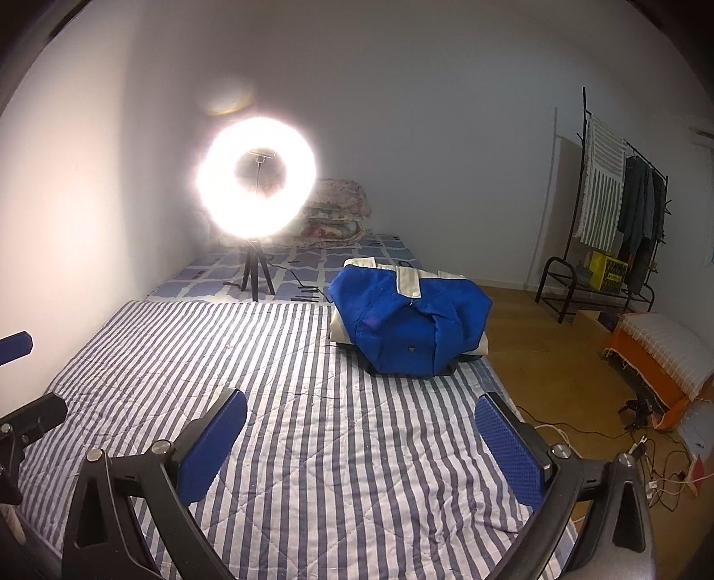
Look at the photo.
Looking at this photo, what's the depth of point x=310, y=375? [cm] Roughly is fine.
49 cm
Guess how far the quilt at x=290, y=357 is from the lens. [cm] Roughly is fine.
54 cm
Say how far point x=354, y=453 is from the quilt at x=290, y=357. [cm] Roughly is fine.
25 cm
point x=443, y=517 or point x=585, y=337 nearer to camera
point x=443, y=517
